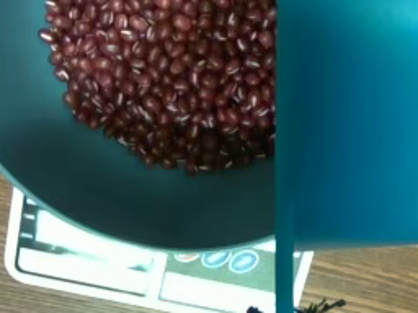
Which is more close to camera, the beans @ x=165, y=28 or the surface at x=263, y=304?
the beans @ x=165, y=28
Can you tell how far the surface at x=72, y=131 is from the camera? Roughly is fine.
23 centimeters
what is distance of the surface at x=230, y=133 to the camera
Roughly is fine.
23 centimeters
